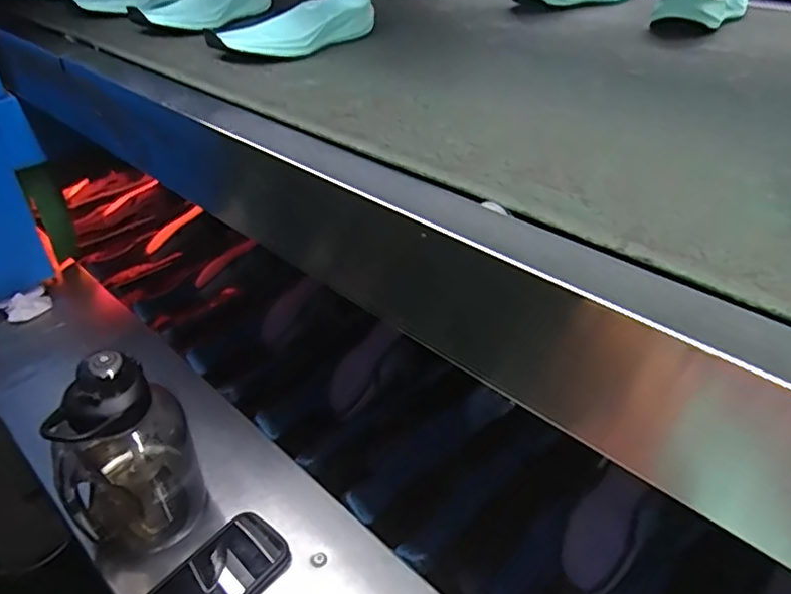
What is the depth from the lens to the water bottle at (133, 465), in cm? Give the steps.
Edges: (96, 351), (153, 553)
Real span parallel to the image plane ≈ 21.5 cm
Apparent span = √((153 − 96)² + (553 − 351)²) = 210 px
Focal length ≈ 600 px
Depth = focal length × real span / apparent span = 600 × 21.5 / 210 = 61.4 cm
